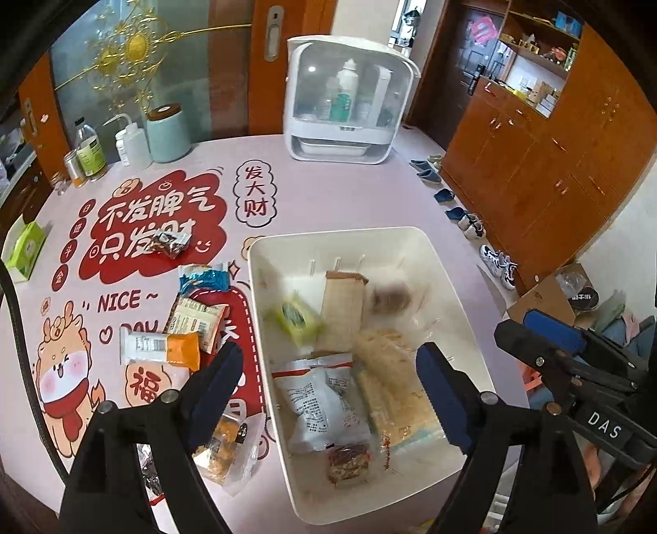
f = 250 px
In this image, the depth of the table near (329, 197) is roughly 1.6 ft.
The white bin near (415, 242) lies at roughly 1.2 ft from the camera.
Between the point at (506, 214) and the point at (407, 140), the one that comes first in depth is the point at (506, 214).
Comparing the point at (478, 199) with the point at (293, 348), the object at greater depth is the point at (478, 199).
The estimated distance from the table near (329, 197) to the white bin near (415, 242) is 0.7 ft.
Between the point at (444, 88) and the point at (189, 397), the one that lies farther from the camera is the point at (444, 88).
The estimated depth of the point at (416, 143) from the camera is 7.7 ft.
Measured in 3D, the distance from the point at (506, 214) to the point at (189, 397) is 6.4 ft.
